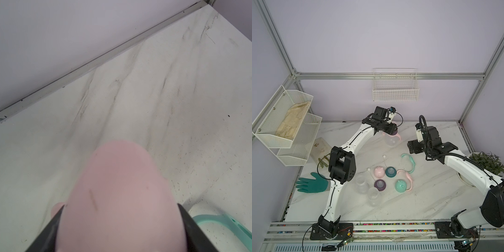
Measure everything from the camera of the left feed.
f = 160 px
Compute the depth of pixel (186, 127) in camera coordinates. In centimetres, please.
~32.2 centimetres
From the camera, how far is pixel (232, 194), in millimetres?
~288 millimetres
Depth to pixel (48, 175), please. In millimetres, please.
~254 millimetres
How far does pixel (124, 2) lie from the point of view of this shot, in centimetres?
~30.8 centimetres
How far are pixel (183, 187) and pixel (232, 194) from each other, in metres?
~0.093 metres
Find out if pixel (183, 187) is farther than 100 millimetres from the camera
yes
